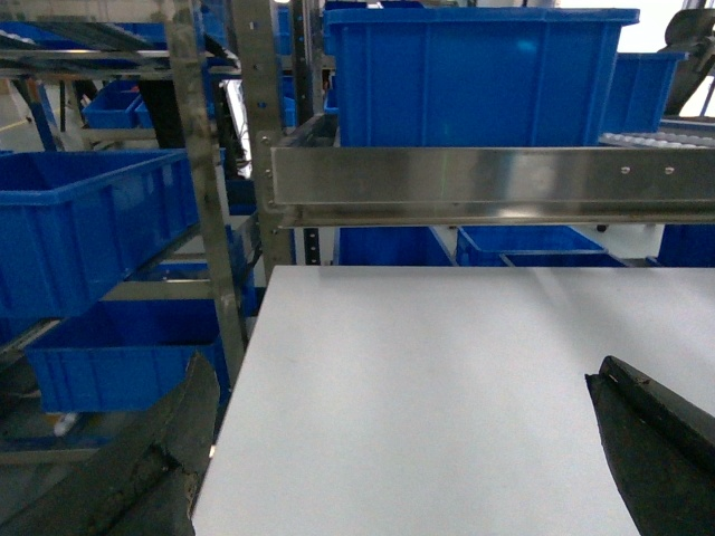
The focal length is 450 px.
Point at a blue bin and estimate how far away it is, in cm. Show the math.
Pixel: (503, 77)
Endpoints: (340, 77), (611, 77)
Span in the image = 611 - 340 = 271 px
True span ~ 32.6 cm
Distance = focal length * true span / span in the image = 450 * 32.6 / 271 = 54.1 cm
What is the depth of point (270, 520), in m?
0.334
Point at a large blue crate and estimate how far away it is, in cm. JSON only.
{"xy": [85, 217], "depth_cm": 62.9}
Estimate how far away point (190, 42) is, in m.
0.568
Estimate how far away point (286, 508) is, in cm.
34.3
